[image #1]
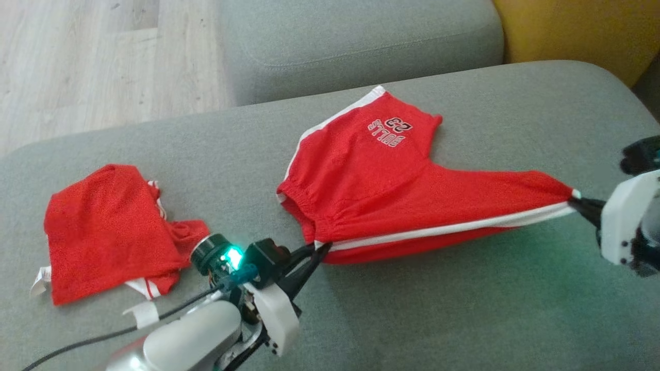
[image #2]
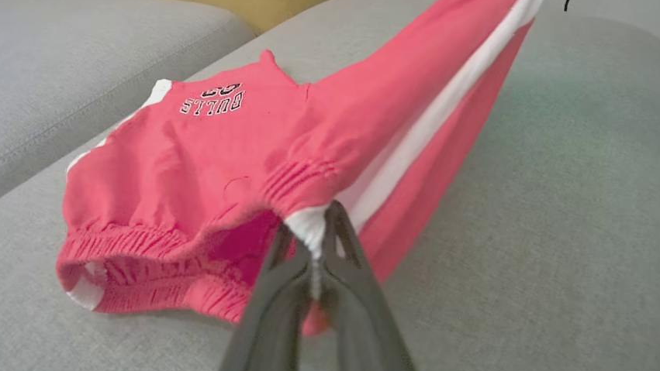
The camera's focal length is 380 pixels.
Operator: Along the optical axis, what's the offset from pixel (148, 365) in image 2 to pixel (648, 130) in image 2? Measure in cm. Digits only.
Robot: 13.8
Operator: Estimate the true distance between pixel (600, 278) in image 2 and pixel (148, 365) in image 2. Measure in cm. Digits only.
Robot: 25.1
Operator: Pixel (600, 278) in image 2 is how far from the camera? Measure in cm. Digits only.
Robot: 22.0
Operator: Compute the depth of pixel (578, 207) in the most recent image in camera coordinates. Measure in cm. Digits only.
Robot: 25.5
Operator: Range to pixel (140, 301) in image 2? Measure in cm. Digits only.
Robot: 19.9
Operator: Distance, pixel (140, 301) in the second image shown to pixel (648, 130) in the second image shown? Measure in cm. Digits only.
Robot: 40.5
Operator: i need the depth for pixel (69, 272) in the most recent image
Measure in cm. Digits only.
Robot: 18.7
